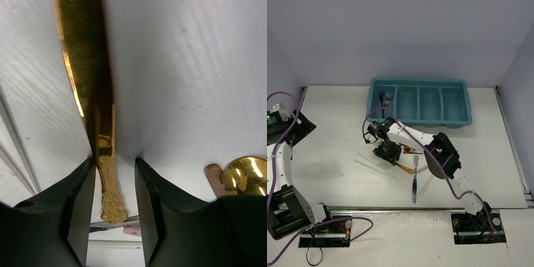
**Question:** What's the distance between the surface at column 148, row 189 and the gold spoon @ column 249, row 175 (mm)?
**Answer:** 93

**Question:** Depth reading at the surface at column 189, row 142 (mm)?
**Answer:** 133

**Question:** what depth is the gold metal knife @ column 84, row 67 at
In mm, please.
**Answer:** 92

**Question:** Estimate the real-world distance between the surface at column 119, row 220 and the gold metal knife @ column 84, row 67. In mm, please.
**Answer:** 166

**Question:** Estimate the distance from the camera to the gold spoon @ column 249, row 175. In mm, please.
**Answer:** 152

